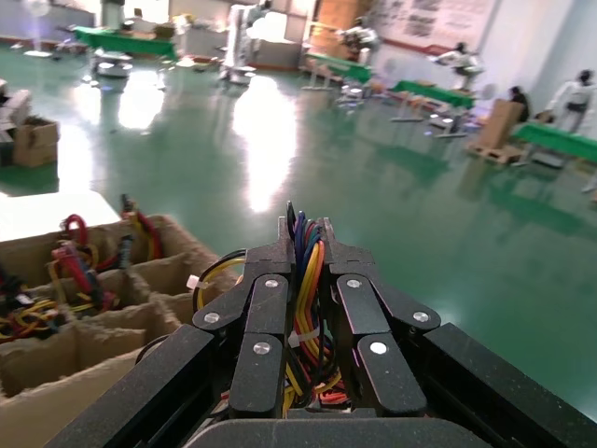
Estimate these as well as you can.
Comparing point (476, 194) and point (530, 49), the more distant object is point (530, 49).
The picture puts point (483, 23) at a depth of 7.26 m.
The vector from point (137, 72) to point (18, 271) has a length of 6.46 m.
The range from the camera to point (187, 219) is 2.74 m.
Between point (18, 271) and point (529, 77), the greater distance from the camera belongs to point (529, 77).
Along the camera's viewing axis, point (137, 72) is 6.14 m out.
